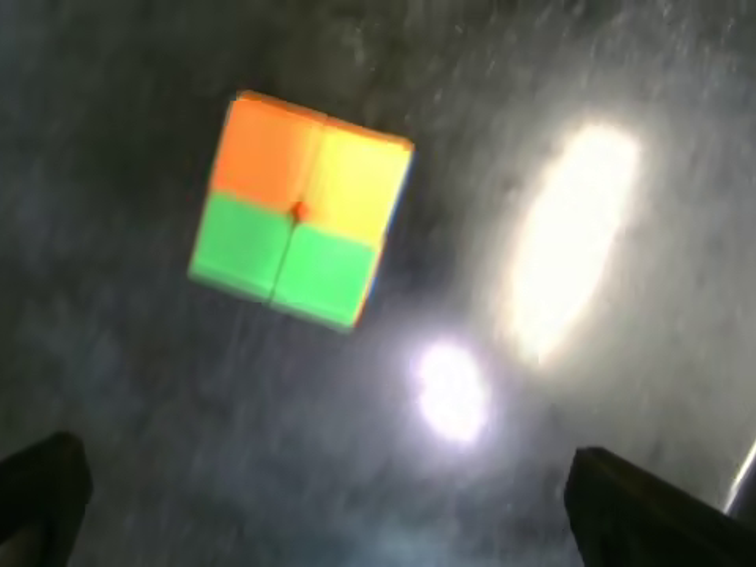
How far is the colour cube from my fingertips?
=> about 78mm
